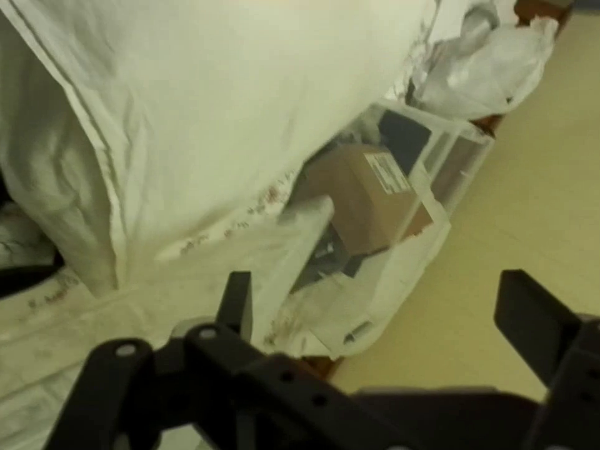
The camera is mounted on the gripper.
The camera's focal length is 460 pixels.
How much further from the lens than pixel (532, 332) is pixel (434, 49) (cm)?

99.9 centimetres

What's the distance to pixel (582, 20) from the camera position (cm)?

187.5 centimetres

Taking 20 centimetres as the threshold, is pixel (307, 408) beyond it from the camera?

Nope

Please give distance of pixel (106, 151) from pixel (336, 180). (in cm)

72.3 centimetres

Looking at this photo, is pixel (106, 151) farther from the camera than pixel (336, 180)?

Nope

